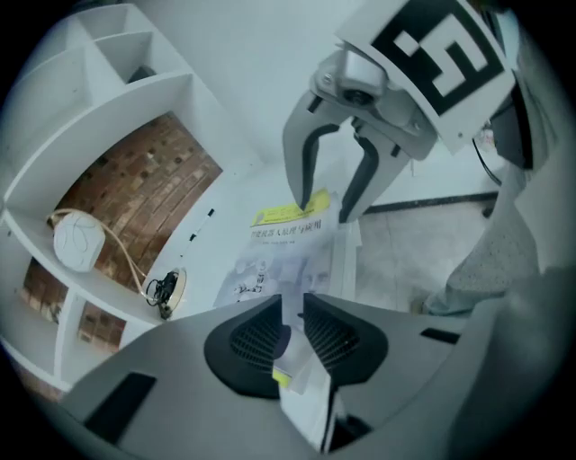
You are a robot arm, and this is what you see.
Question: the point at [246, 136] vs the point at [242, 276], which is further away
Answer: point at [246, 136]

Question: Work out how far the point at [242, 276] is from the point at [303, 119]. Give it in meters. Digits only.
Answer: 0.213

Question: Tell me the distance from the viewpoint to the point at [225, 186]. Give it in meters. Digits only.
Answer: 0.639

Question: Give an estimate of the distance between the point at [409, 233] and the point at [268, 172]. Give it in meters. Digits only.
Answer: 0.975

Question: If you measured from the camera, how much farther would the point at [268, 172] be than the point at [182, 260]? Give it in meters. Digits only.
Answer: 0.115

Question: Can you tell me which is farther away, the point at [303, 119] or the point at [409, 233]?
Answer: point at [409, 233]

